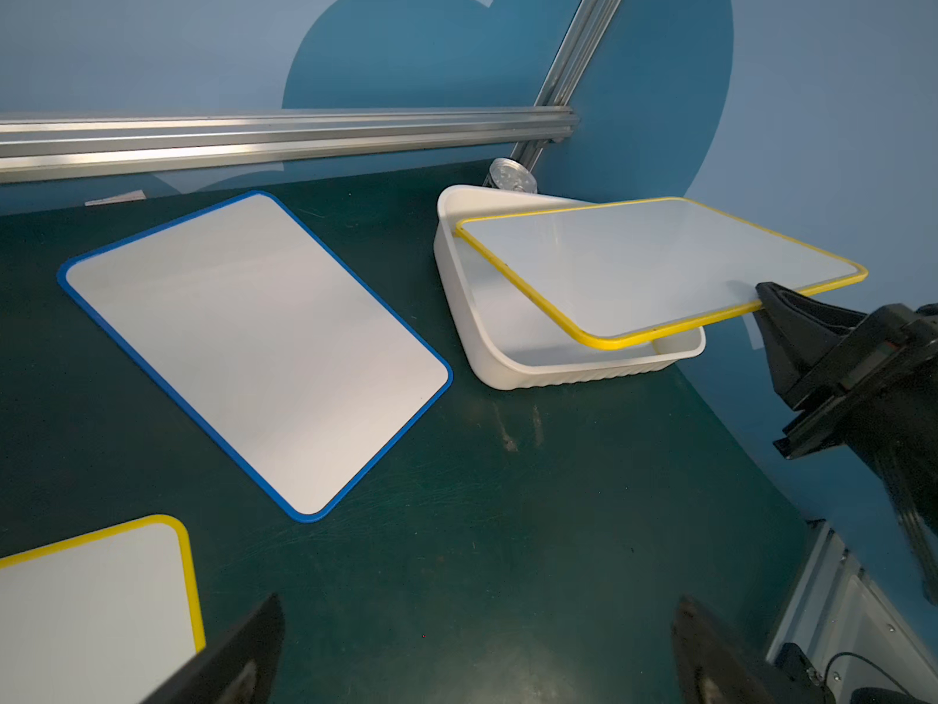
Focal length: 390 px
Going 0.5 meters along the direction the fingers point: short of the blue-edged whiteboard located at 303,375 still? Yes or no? No.
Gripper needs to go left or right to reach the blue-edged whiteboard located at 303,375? Left.
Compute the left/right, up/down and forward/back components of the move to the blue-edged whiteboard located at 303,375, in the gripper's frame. 0.158 meters to the left, 0.075 meters down and 0.263 meters forward.
